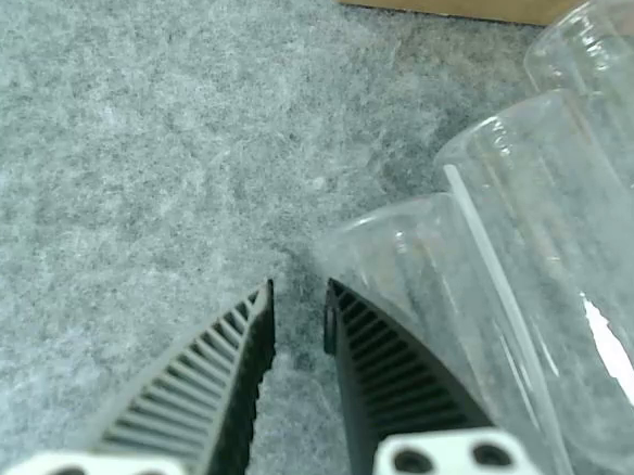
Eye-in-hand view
Measured from the camera, is point (181, 471) farther than point (296, 289)?
Answer:
no
Measured from the camera, is point (479, 361) farther than point (160, 137)?
Answer:
no
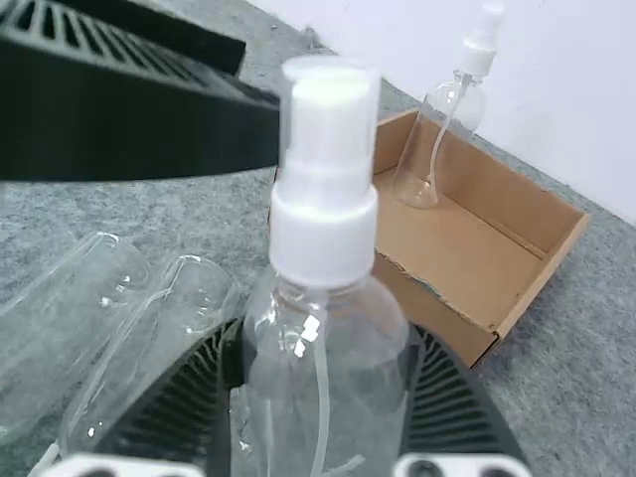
Measured from the camera, is point (158, 173) farther than point (390, 209)?
Answer:
no
Measured from the camera, is point (104, 88) farther than point (558, 456)?
Answer:
no
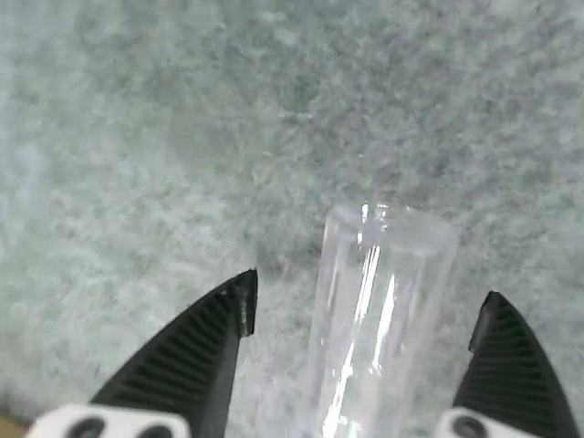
Measured from the camera, is point (481, 19) farther than point (16, 350)?
Answer:
no
Measured from the camera, is point (568, 296) farther than point (55, 395)?
Answer:
no
